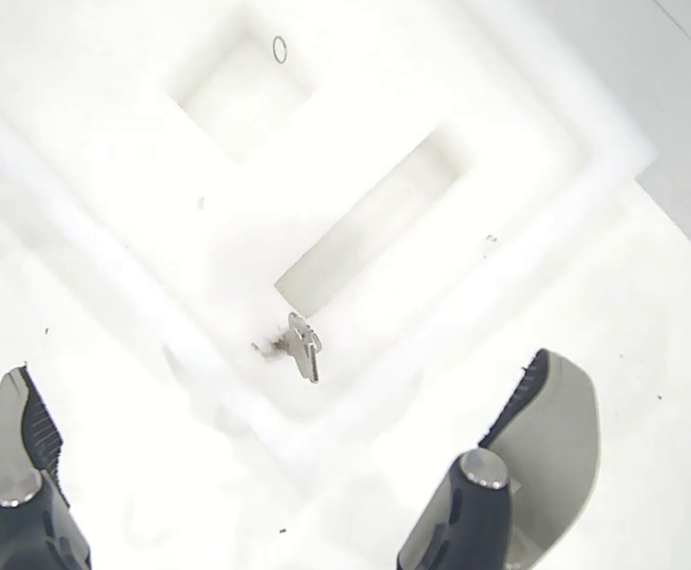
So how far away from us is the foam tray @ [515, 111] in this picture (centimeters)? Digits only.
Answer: 20.3
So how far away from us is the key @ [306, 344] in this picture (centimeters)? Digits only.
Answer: 19.3
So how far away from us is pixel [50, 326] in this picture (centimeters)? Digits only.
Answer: 20.7
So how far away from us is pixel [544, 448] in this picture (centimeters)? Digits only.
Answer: 8.5
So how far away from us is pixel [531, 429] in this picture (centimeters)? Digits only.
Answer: 8.7
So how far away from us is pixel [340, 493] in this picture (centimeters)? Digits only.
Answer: 22.7
